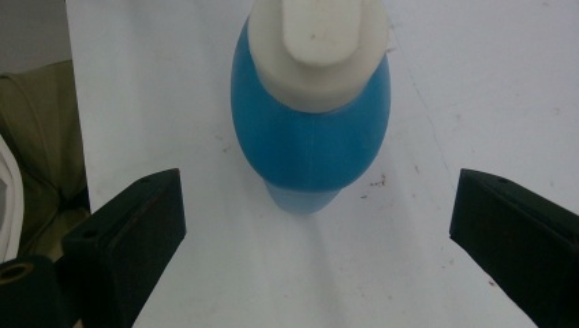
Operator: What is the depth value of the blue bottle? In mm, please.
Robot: Roughly 82 mm
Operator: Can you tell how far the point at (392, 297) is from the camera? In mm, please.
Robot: Roughly 232 mm
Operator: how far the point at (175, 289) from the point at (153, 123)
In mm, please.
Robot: Roughly 141 mm
